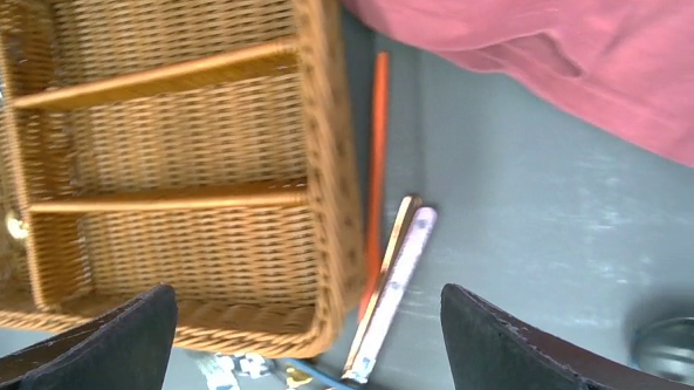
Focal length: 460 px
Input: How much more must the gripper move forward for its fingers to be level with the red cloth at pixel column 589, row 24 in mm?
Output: Roughly 155 millimeters ahead of the tips.
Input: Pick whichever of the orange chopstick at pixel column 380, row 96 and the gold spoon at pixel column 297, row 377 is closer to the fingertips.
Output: The nearer one: the orange chopstick.
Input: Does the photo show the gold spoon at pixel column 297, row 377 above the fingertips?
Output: No.
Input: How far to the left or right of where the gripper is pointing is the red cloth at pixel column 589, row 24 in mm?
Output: Maybe 145 millimeters to the right.
